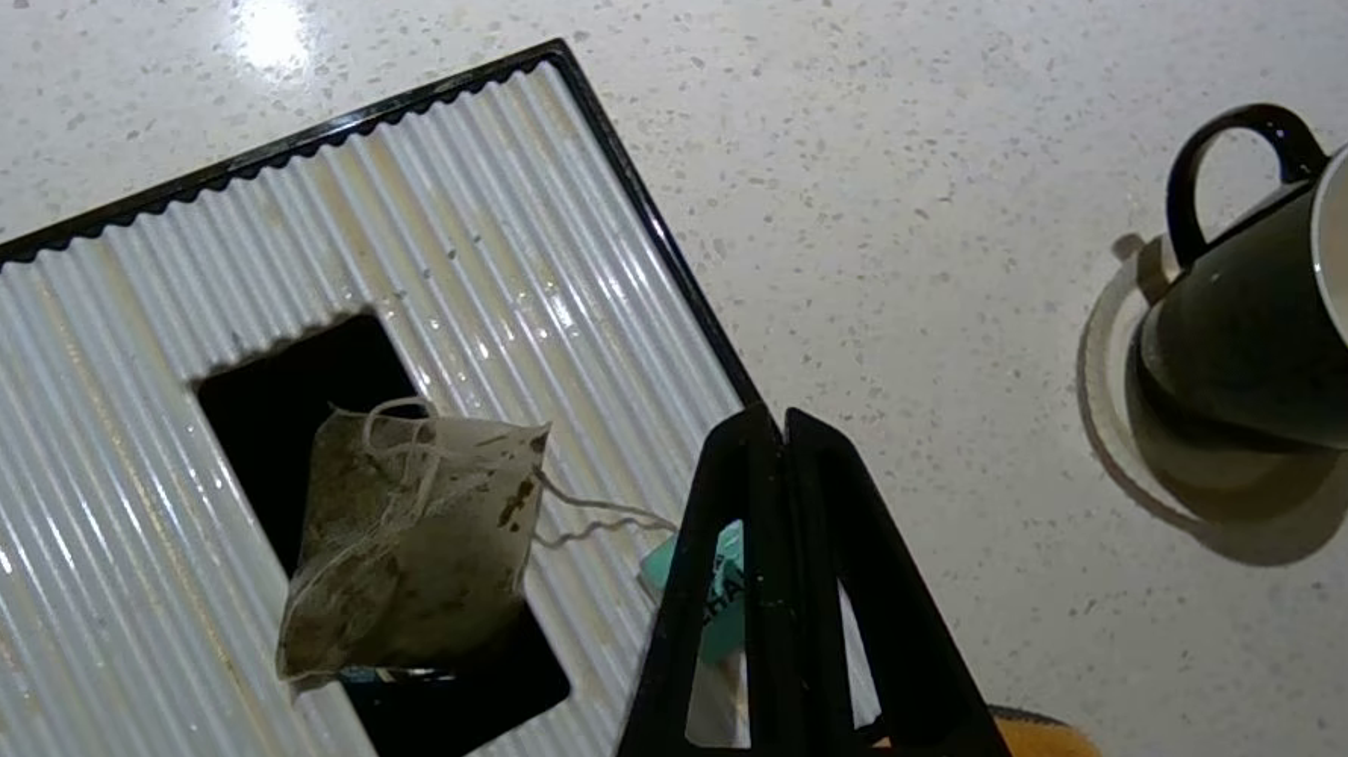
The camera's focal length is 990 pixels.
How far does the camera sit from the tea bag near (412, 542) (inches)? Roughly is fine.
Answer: Roughly 6 in from the viewpoint.
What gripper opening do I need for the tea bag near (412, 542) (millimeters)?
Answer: Roughly 34 mm.
